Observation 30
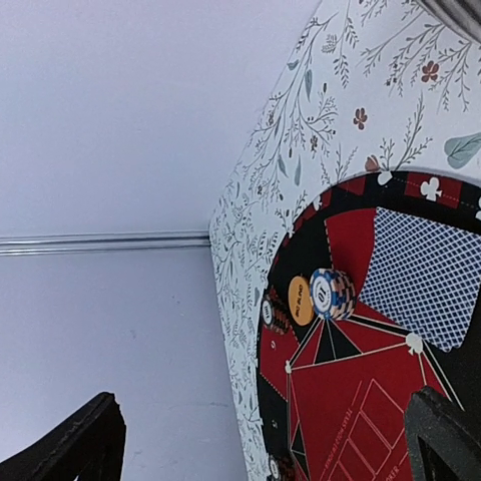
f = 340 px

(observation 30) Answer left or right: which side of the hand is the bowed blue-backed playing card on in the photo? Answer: right
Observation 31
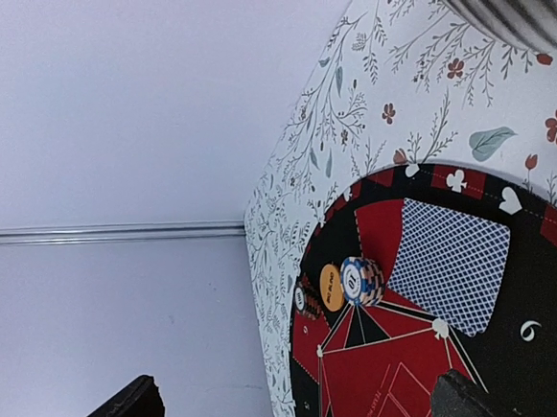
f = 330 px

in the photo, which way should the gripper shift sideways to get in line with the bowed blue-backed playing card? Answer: right
